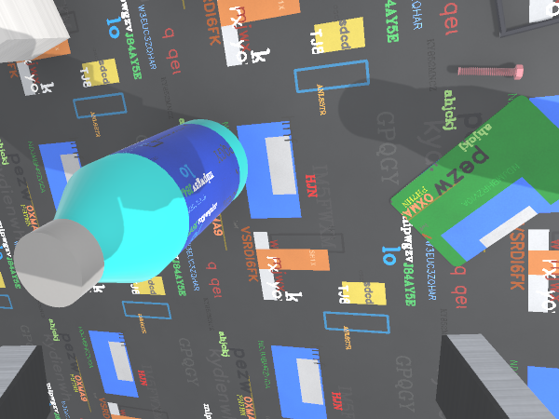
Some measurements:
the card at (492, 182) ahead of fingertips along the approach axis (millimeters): 132
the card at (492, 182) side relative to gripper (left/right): right
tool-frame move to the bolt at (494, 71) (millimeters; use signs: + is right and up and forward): [+124, +69, +128]
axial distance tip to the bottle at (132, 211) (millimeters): 78
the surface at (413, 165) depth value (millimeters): 252
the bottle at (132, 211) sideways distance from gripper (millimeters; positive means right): -44
